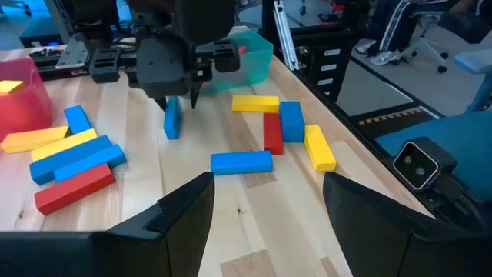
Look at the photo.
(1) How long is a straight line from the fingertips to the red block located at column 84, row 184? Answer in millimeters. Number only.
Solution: 257
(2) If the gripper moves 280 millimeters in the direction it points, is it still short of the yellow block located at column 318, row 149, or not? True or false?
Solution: false
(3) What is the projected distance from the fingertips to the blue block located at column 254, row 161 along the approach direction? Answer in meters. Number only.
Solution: 0.18
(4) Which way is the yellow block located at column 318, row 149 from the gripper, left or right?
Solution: right
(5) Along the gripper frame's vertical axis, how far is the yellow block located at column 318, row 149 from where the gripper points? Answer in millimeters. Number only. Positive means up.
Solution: -65
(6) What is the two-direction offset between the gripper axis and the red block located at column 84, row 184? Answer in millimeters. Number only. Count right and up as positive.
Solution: [-194, -85]
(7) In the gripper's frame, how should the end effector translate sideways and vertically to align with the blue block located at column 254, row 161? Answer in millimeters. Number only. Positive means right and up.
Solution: [-4, -73]
